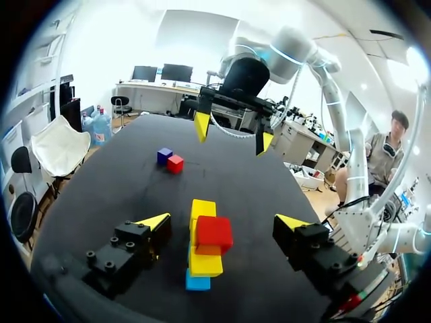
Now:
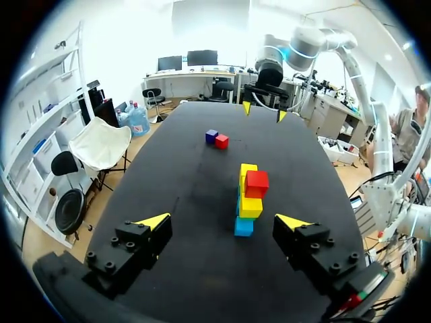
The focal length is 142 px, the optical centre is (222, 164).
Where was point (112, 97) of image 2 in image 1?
[81, 98]
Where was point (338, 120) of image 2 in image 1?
[304, 146]
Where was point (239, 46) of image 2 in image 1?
[215, 66]
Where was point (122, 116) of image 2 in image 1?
[87, 121]
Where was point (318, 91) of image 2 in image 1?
[286, 117]
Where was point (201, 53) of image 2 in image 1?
[177, 67]
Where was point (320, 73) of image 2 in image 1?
[291, 100]
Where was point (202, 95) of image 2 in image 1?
[169, 111]
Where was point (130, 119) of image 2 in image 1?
[94, 125]
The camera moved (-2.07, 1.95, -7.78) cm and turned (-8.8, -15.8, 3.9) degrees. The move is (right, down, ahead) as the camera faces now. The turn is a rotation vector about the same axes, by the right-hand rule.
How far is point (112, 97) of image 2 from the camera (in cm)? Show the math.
Match in image 1: (81, 98)
Lens distortion: too large to triangulate
Depth ≈ 156.1 cm
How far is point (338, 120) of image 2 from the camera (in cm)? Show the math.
Match in image 1: (304, 146)
Lens distortion: too large to triangulate
Depth ≈ 144.9 cm
